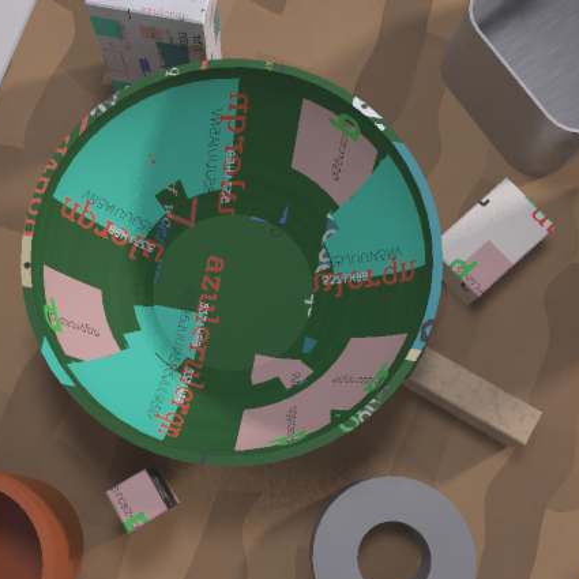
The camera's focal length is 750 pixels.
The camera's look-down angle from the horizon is 76 deg.
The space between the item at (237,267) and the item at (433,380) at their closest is 1.0 inches.
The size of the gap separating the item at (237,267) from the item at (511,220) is 1.2 inches.
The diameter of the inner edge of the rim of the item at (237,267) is 6.3 inches.
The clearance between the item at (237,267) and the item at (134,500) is 0.5 inches.
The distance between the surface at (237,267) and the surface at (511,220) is 5.1 inches.
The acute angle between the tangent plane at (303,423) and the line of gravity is 27 deg.
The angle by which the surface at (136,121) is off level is 68 deg.
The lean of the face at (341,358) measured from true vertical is 36 deg.
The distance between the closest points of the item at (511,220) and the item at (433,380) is 1.3 inches.
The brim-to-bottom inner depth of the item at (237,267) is 2.7 inches.
